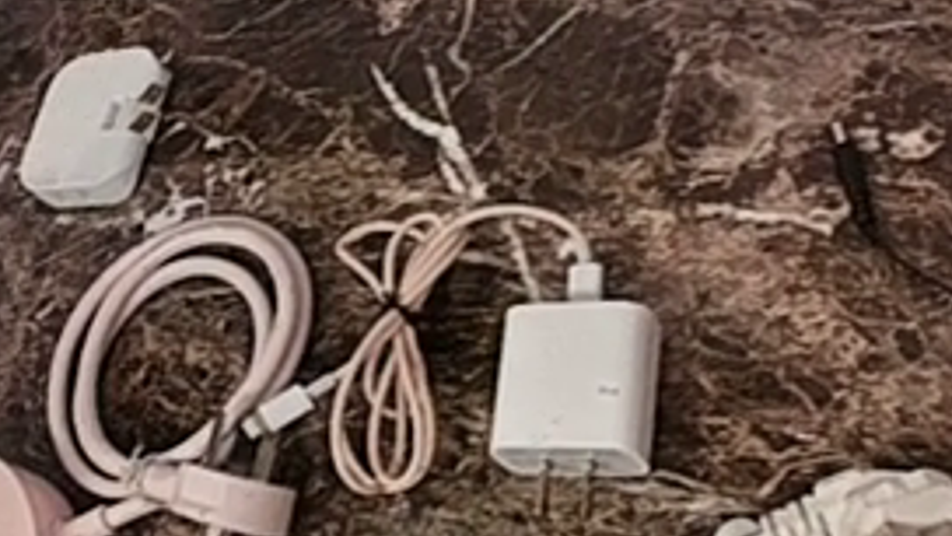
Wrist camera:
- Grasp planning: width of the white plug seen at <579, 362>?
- approx. 4 centimeters
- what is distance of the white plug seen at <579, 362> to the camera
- approx. 32 centimeters
